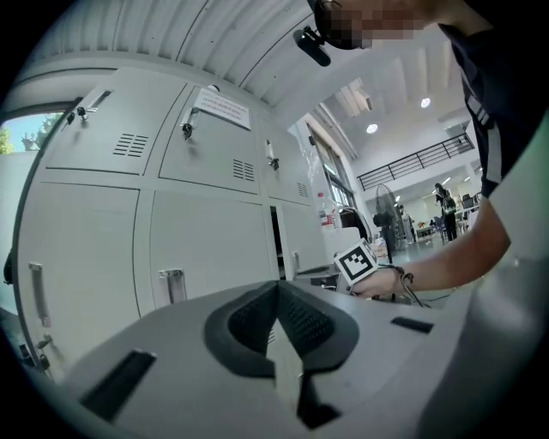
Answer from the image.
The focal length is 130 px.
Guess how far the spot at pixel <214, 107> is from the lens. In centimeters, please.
33.5 centimeters

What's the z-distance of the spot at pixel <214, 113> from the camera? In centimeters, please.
32.5 centimeters

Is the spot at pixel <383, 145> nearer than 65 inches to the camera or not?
nope

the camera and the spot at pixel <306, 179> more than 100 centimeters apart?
nope

